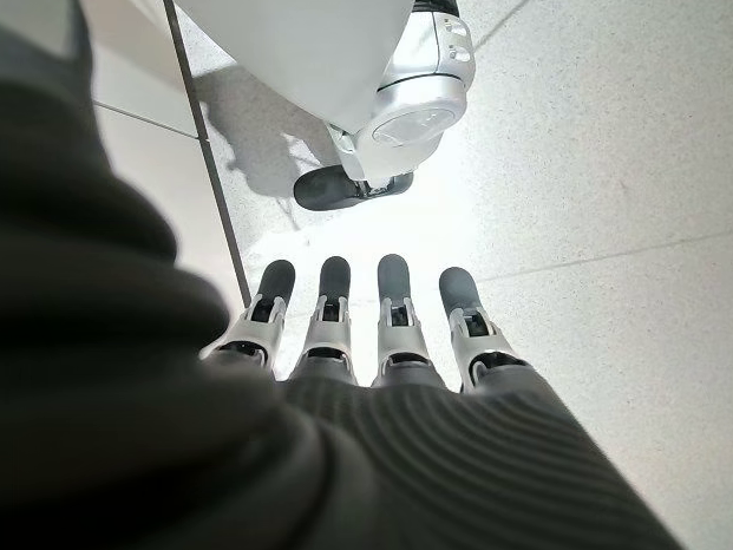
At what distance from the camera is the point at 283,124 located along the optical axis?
1.699ft

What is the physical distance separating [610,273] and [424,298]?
309 mm

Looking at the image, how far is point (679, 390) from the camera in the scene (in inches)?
25.36

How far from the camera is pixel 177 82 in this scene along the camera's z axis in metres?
0.446

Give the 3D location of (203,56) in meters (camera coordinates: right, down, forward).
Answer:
(-0.238, -0.320, 0.487)

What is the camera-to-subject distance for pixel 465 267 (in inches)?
23.21

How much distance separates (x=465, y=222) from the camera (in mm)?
580

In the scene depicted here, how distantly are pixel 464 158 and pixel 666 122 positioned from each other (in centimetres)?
32.3

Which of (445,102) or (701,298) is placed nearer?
(445,102)

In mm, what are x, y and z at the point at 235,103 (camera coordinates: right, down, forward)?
(-195, -257, 503)

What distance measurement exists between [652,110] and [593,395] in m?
0.472

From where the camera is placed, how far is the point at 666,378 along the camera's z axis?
641 mm

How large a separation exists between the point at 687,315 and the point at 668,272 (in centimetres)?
8.3

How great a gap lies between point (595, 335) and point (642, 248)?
160 mm

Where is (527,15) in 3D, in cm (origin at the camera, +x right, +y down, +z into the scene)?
(24.2, -39.5, 55.2)

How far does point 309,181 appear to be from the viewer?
0.526 m

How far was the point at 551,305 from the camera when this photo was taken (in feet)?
2.018

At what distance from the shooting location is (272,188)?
52.6 cm

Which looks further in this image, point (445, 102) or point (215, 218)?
point (215, 218)

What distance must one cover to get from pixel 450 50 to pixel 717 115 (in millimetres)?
640

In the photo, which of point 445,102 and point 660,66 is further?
point 660,66
